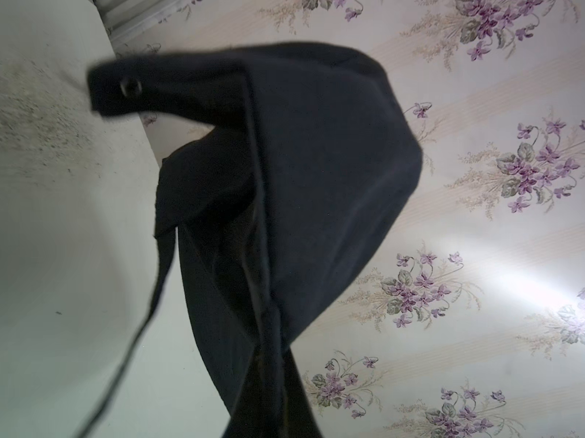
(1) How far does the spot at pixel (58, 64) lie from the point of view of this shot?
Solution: 8 inches
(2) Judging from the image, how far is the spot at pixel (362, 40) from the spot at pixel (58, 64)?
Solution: 14 inches
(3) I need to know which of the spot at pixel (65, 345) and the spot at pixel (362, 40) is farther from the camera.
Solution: The spot at pixel (362, 40)
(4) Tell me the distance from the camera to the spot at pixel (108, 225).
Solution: 8 inches
